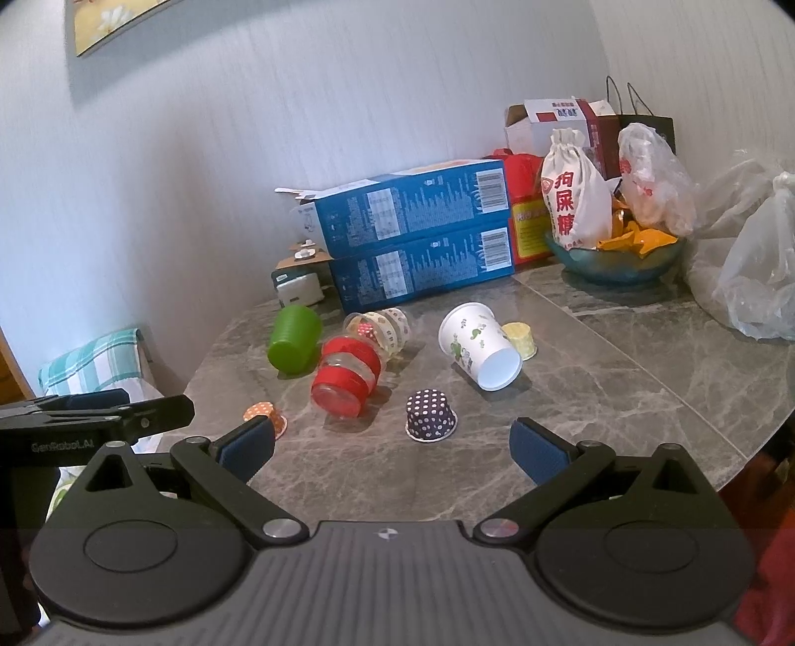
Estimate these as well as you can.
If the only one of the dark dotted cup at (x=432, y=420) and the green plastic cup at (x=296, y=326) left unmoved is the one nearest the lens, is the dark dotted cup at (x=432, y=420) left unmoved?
Yes.
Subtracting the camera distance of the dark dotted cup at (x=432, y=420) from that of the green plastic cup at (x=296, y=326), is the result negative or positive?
Positive.
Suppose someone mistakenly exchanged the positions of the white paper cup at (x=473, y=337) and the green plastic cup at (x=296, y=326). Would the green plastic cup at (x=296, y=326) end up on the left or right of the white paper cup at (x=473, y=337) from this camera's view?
Right.
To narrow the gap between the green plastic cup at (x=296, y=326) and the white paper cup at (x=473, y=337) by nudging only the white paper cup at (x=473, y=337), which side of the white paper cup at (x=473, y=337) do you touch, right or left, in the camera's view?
Right.
